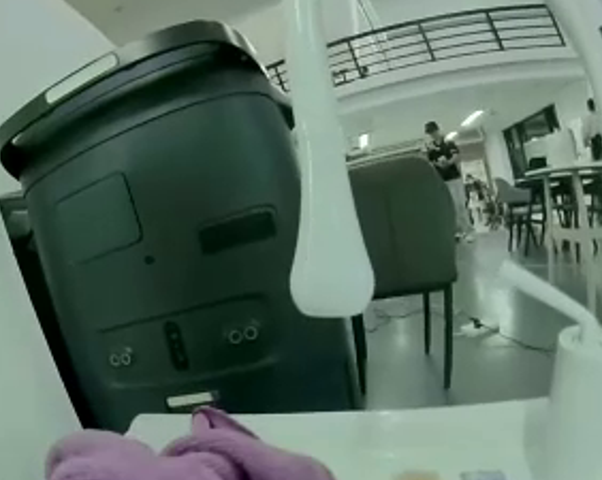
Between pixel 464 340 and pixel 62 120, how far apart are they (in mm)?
1746

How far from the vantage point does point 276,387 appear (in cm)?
50.2

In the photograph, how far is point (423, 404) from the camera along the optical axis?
1137mm

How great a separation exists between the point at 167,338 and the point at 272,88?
463 millimetres

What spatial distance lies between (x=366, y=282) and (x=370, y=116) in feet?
17.13

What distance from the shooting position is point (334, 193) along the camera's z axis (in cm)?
12.1

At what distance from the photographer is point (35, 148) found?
18.08 inches

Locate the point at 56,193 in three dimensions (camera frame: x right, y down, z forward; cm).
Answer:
(-40.3, -11.0, 46.7)

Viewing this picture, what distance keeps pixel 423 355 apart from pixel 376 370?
0.23 meters

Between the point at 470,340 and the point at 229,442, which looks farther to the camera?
the point at 470,340

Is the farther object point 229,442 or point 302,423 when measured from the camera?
point 302,423

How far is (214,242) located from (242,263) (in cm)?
5.4

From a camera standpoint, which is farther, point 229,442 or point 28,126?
point 28,126

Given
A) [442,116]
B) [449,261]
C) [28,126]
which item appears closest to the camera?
[28,126]

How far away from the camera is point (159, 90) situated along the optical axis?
18.88 inches

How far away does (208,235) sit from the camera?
49.0cm

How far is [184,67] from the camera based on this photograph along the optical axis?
477 millimetres

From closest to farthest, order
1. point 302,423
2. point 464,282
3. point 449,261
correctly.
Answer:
point 302,423 < point 449,261 < point 464,282

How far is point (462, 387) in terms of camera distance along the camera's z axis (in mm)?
1191

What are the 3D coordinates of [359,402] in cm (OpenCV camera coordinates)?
(13.0, 30.1, 59.7)

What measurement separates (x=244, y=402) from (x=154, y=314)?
0.21 metres

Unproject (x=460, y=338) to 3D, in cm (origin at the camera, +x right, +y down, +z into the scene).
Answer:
(80.2, 42.8, 159.4)

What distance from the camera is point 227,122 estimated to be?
1.665 ft
